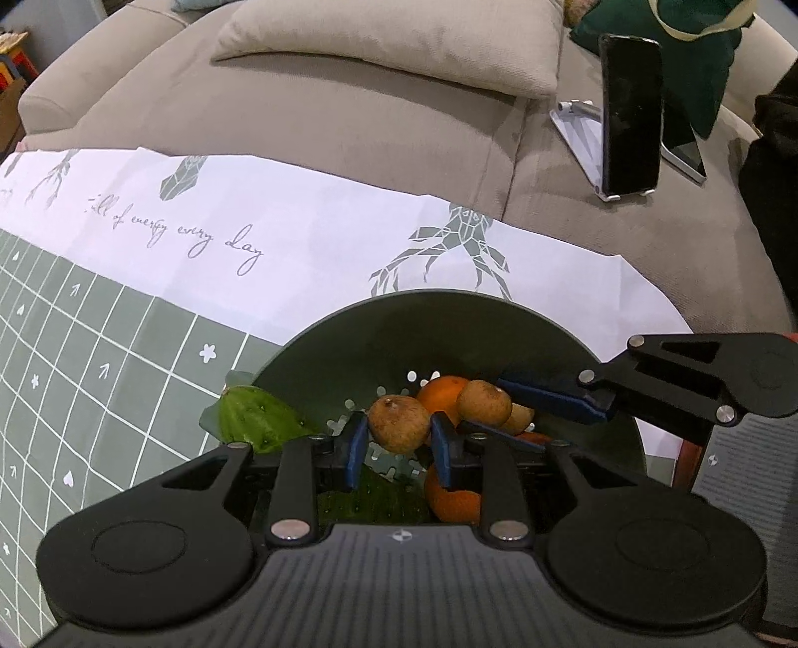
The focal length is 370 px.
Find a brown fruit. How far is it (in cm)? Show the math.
Location: (399, 424)
Edge pixels: (395, 453), (401, 395)
Span in the image = sqrt((401 - 395)**2 + (453 - 395)**2) = 58 px
True span ~ 2.4 cm
Depth = focal length * true span / span in the image = 370 * 2.4 / 58 = 15.3 cm
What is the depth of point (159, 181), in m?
0.298
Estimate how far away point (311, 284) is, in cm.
26.0
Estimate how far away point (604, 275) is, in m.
0.267
